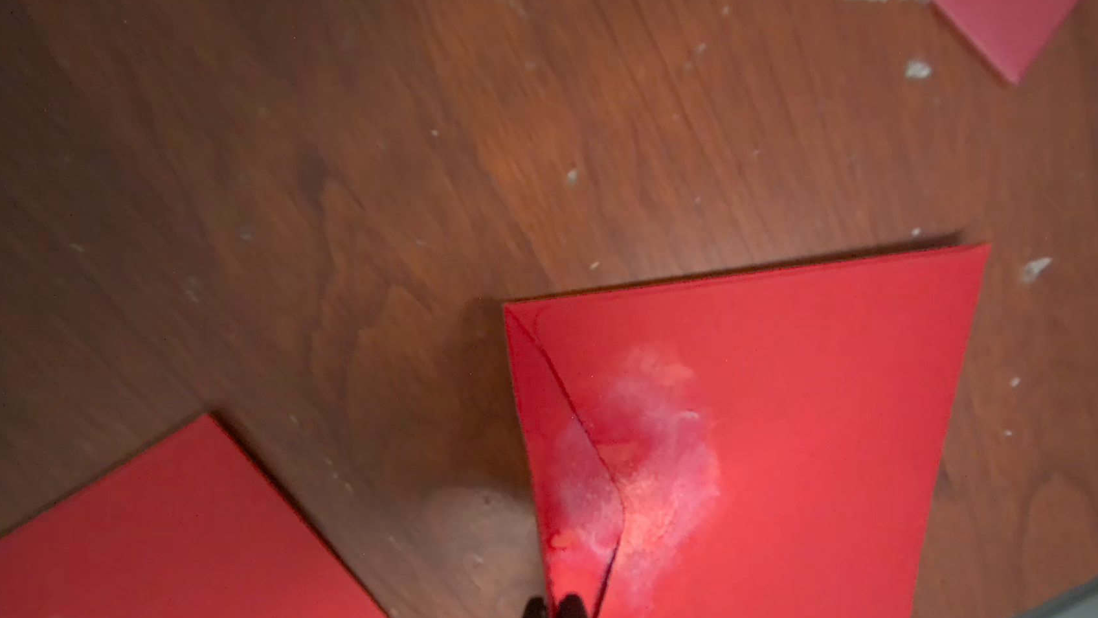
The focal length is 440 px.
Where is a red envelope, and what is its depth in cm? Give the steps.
Position in the image: (737, 409)
Edges: (534, 492), (942, 440)
Size in the image = sqrt((942 - 534)^2 + (492 - 440)^2) = 411 px
Actual size: about 10.9 cm
Depth = focal length * actual size / size in the image = 440 * 10.9 / 411 = 11.7 cm
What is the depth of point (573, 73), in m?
0.087
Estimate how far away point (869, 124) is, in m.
0.093
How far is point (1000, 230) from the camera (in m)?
0.101
